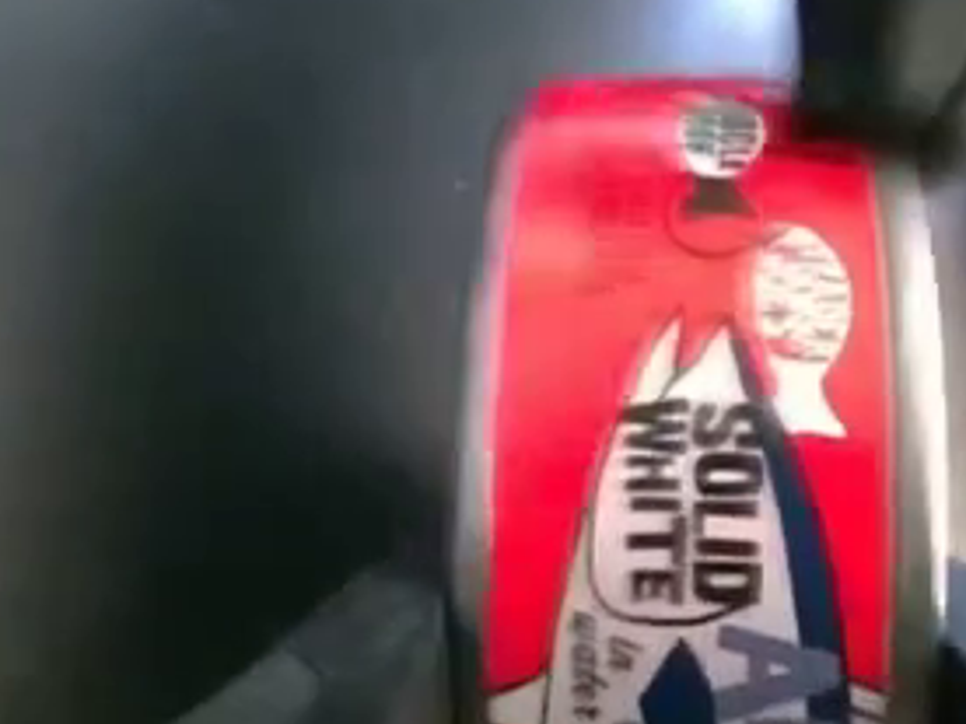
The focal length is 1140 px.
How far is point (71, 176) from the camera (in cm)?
14.1
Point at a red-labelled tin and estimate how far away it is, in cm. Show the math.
Pixel: (698, 550)
Opposite edges: (464, 492), (939, 527)
Size in the image = √((939 − 464)² + (527 − 492)²) = 476 px
Actual size ≈ 3.2 cm
Distance from the camera = focal length × actual size / size in the image = 1140 × 3.2 / 476 = 7.7 cm
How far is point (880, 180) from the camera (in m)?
0.082
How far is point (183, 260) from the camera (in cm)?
14.6
